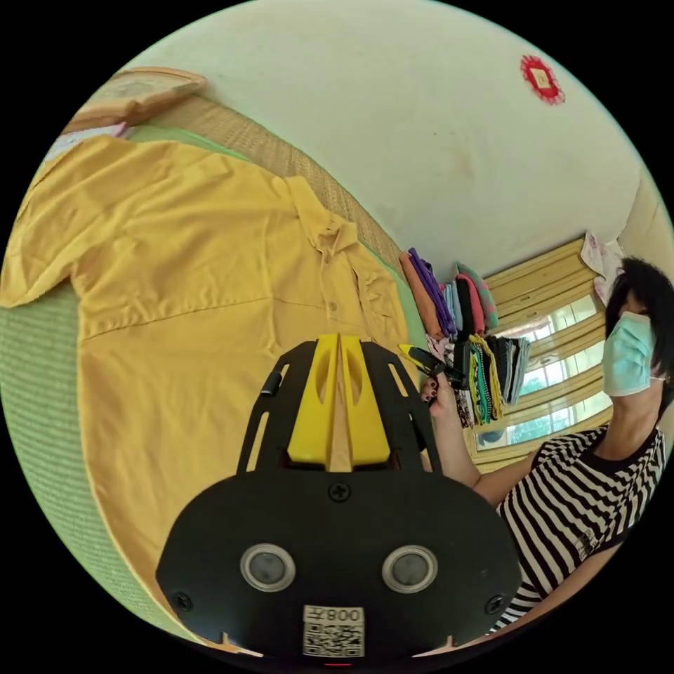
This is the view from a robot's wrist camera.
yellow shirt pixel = <175, 267>
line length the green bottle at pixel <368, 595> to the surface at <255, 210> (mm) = No green bottle in this image
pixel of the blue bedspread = Blue bedspread not visible
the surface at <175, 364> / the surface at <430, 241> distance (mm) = 1321
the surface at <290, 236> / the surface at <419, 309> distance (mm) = 742
